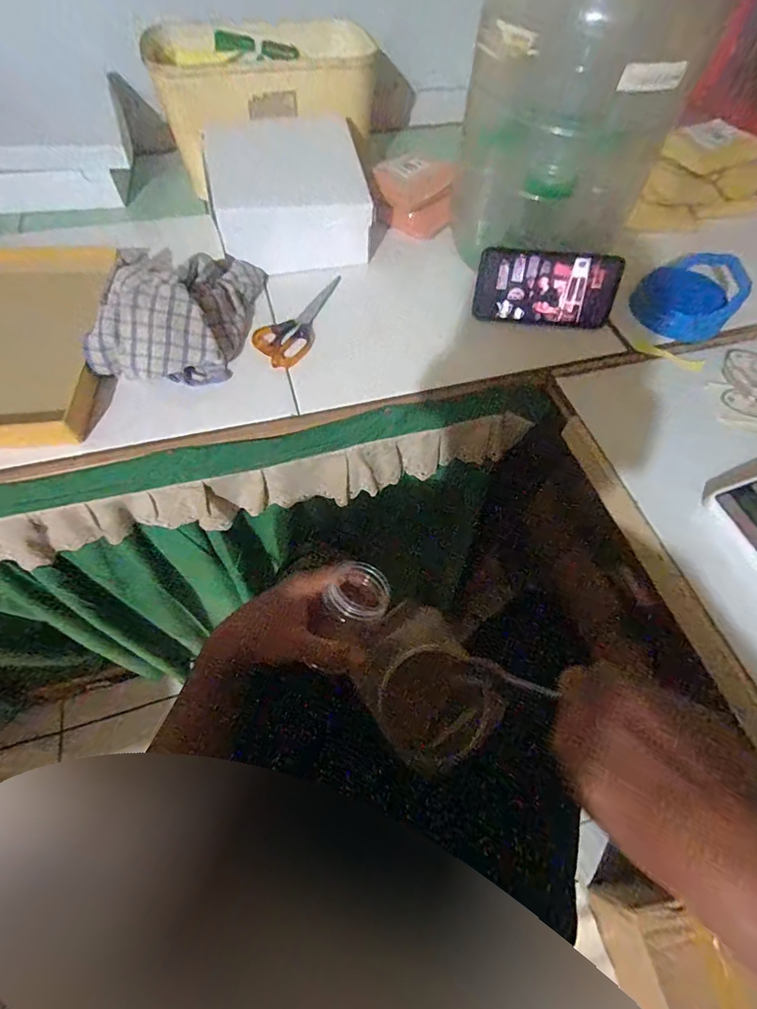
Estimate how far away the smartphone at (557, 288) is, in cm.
51.9
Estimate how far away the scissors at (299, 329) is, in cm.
52.8
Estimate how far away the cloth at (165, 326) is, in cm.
48.2
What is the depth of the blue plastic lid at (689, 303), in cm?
54.2
